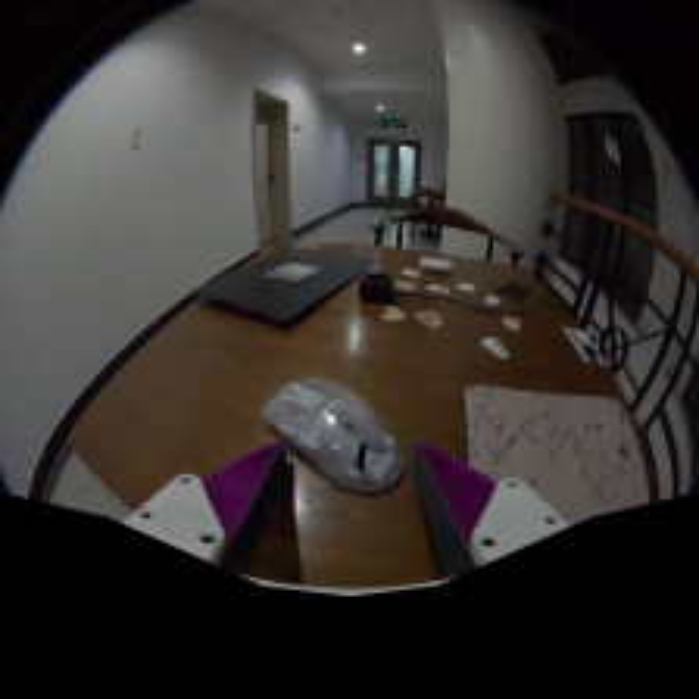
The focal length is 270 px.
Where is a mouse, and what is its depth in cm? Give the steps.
Location: (332, 432)
Opposite edges: (308, 464), (366, 407)
Span in the image = √((366 − 308)² + (464 − 407)²) = 81 px
Actual span ≈ 6.2 cm
Depth = focal length × actual span ÷ span in the image = 270 × 6.2 ÷ 81 = 20.7 cm
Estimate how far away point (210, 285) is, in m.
0.444
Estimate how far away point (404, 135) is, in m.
4.737
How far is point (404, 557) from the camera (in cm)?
13.5
